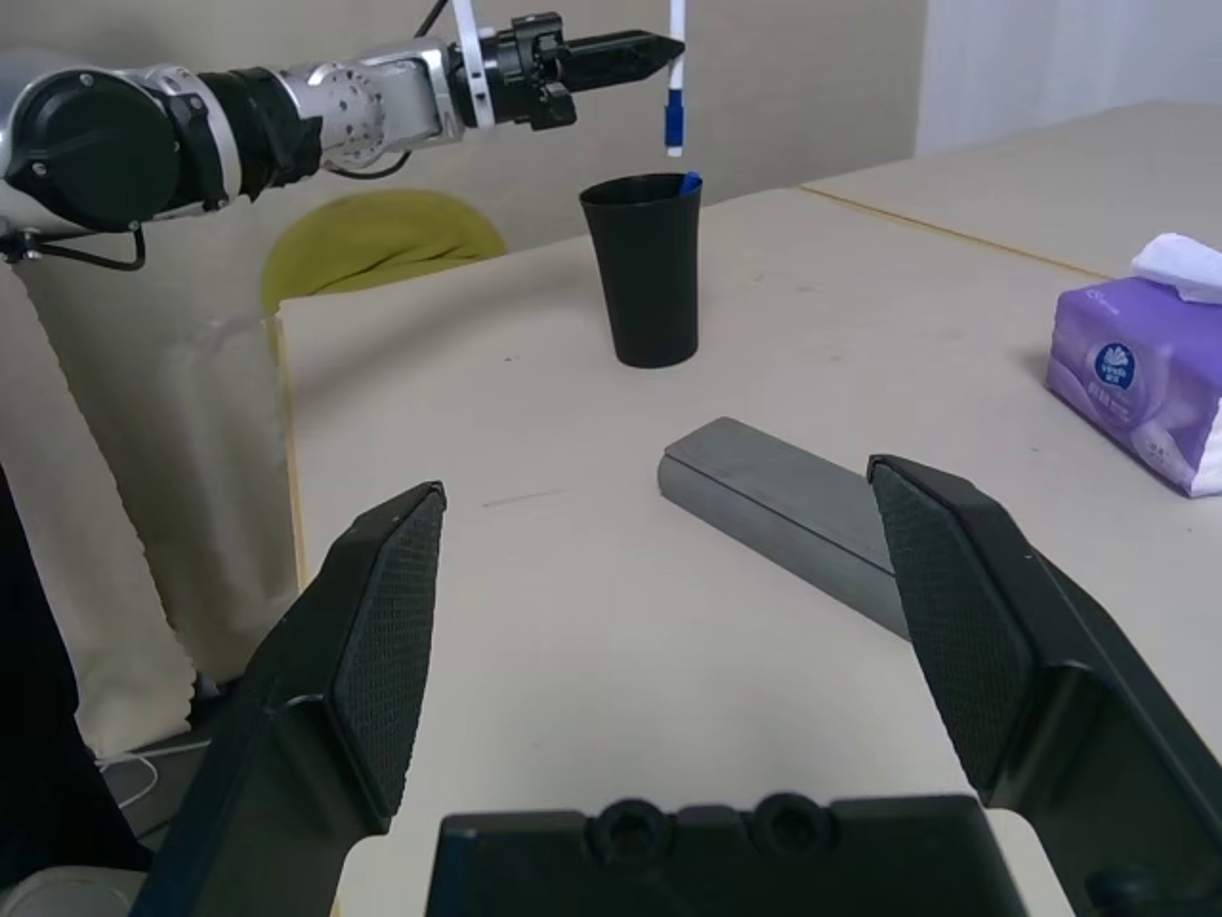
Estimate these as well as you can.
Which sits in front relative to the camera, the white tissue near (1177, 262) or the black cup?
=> the white tissue
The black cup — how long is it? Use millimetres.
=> 131 mm
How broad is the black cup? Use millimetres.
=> 65 mm
